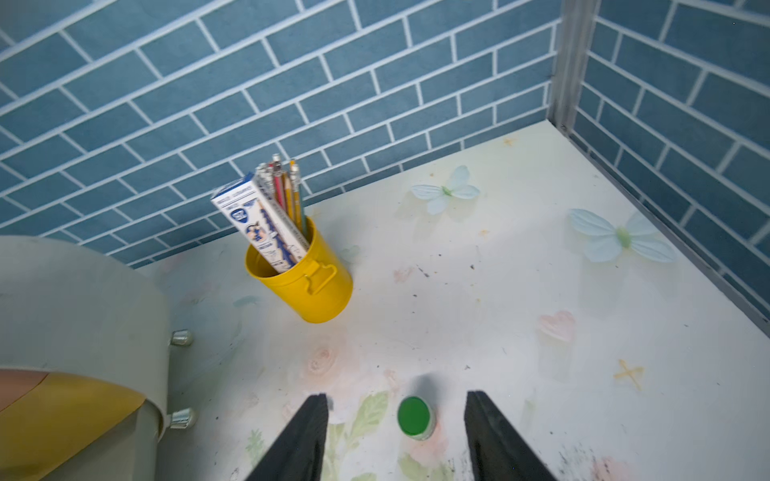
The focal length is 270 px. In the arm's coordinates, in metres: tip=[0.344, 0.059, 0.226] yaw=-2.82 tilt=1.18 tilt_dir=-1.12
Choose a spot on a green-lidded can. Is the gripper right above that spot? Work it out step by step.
Green-lidded can: pixel (415, 413)
Where the gripper would land: (458, 459)
Error right in the image ~ -0.032 m
Error up in the image ~ 0.032 m
Image right, in the arm's axes = (cos(yaw), sin(yaw)) = (cos(-2.82), sin(-2.82)) = (-0.949, -0.316)
Image up, in the arm's axes = (-sin(yaw), cos(yaw)) = (0.316, -0.949)
Move = error right * image right + error up * image up = -0.032 * (-0.949, -0.316) + 0.032 * (0.316, -0.949) = (0.040, -0.020) m
Goal = tip + move = (0.344, 0.059) + (0.040, -0.020) = (0.384, 0.039) m
Distance to move = sqrt(0.040**2 + (-0.020)**2) = 0.045 m
Lined up (within 0.02 m)? 0.045 >= 0.02, so no
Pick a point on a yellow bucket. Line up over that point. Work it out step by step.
Yellow bucket: pixel (314, 286)
Where the gripper would land: (458, 459)
Error right in the image ~ -0.144 m
Error up in the image ~ 0.160 m
Image right, in the arm's axes = (cos(yaw), sin(yaw)) = (cos(-2.82), sin(-2.82)) = (-0.949, -0.316)
Image up, in the arm's axes = (-sin(yaw), cos(yaw)) = (0.316, -0.949)
Move = error right * image right + error up * image up = -0.144 * (-0.949, -0.316) + 0.160 * (0.316, -0.949) = (0.187, -0.106) m
Goal = tip + move = (0.344, 0.059) + (0.187, -0.106) = (0.531, -0.047) m
Distance to move = sqrt(0.187**2 + (-0.106)**2) = 0.215 m
Lined up before the move (within 0.02 m)? 0.215 >= 0.02, so no
